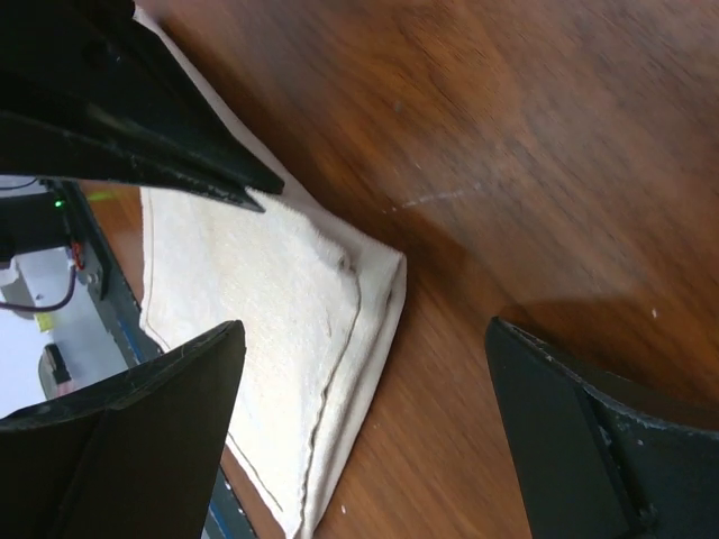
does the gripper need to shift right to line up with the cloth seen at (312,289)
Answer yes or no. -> no
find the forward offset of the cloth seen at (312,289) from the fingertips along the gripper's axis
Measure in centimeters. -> 4.9
